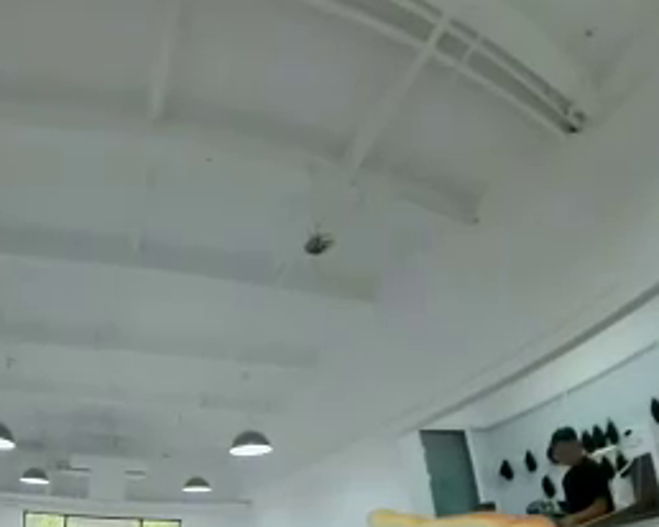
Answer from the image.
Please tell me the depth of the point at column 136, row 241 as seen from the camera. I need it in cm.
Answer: 329.8 cm
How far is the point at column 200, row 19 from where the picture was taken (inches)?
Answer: 84.0 in
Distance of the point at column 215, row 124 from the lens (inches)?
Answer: 107.1 in
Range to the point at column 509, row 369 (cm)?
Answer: 353.6 cm
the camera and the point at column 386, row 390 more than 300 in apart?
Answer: no
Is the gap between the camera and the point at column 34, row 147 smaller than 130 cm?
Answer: no
